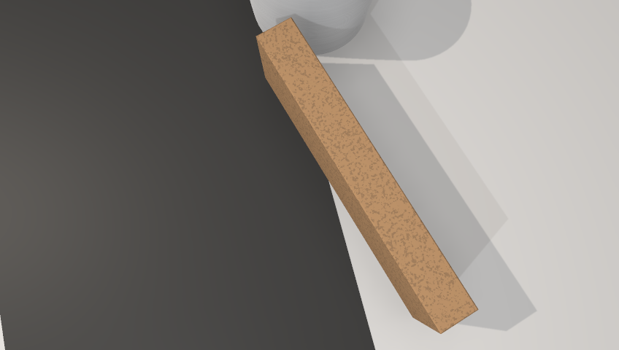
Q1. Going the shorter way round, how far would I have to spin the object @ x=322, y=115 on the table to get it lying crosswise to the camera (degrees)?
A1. 59

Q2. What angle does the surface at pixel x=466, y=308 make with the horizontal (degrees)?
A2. 0

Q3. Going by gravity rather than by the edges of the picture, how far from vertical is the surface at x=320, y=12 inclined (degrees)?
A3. 1

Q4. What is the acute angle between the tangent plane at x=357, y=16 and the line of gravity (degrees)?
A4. 2

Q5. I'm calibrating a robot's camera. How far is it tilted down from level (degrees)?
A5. 80

